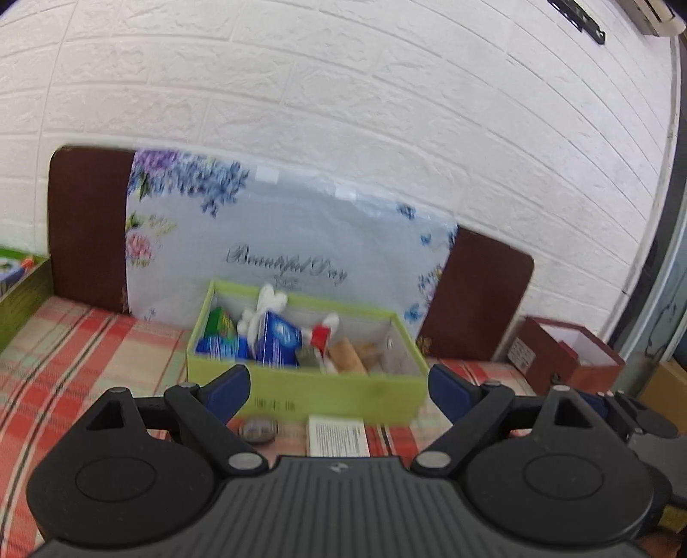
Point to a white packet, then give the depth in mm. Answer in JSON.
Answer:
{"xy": [337, 435], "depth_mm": 328}

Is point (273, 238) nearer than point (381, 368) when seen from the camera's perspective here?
Yes

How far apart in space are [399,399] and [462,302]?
249 millimetres

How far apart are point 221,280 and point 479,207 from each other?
0.42 metres

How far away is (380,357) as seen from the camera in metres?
0.49

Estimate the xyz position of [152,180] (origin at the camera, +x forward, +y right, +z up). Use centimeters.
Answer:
(34.9, -24.5, 14.5)

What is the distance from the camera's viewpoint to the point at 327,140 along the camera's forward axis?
0.40m

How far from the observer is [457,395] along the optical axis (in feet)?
0.37

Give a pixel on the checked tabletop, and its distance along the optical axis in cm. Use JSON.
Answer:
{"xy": [86, 343], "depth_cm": 33.4}

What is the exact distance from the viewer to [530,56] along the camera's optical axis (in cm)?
36.2

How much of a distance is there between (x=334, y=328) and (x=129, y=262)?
32.1cm

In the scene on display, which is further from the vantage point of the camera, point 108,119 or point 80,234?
point 80,234

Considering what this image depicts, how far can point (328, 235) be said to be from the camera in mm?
432

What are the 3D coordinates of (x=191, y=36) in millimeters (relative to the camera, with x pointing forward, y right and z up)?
(290, -196, 338)

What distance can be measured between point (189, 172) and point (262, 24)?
0.742ft

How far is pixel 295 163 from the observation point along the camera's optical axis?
40.2 cm

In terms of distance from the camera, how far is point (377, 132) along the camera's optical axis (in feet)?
1.32

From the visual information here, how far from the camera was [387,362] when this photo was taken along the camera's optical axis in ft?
1.54

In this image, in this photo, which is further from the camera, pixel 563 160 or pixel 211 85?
pixel 563 160
